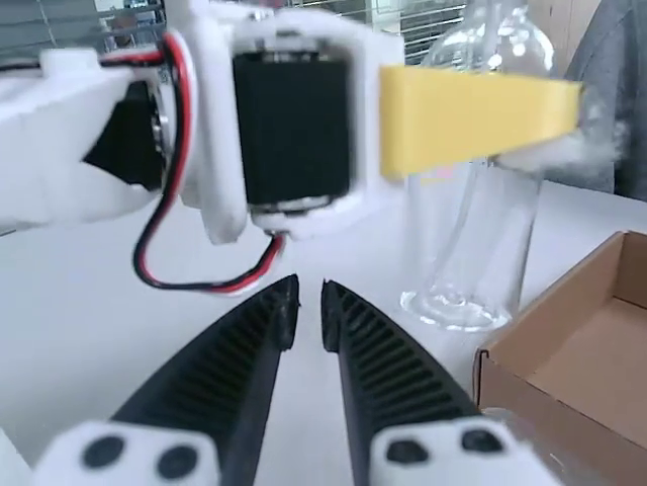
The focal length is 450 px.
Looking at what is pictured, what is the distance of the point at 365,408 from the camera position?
0.090 m

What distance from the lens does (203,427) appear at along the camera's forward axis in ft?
0.272

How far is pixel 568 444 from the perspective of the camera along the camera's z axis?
222 millimetres

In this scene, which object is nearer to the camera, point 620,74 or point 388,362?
point 388,362

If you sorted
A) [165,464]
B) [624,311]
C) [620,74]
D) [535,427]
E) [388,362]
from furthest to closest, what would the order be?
1. [620,74]
2. [624,311]
3. [535,427]
4. [388,362]
5. [165,464]

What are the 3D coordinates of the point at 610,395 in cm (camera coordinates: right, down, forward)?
(16.0, 8.7, 26.2)

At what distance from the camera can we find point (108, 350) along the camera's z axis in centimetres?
34.1

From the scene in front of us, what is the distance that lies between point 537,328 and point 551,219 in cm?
23.7

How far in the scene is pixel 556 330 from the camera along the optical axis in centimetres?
28.6

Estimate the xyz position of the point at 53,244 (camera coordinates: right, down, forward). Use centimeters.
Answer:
(-31.8, 0.1, 52.3)

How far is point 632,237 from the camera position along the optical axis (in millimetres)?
307

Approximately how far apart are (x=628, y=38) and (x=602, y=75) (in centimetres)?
3.9

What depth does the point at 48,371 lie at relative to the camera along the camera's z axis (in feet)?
1.078

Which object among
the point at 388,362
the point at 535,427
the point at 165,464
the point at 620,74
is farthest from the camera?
the point at 620,74

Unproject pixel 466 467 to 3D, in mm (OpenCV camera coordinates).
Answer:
(21, 35, 71)

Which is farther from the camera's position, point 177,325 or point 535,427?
point 177,325

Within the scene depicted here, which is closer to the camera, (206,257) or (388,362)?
(388,362)

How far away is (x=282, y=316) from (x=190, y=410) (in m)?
0.041

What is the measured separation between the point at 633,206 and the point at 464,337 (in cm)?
28.9

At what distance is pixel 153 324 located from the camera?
0.364 meters

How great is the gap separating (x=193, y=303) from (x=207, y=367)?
0.983 ft

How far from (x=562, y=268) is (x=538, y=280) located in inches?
1.21

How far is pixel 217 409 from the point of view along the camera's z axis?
3.45 inches
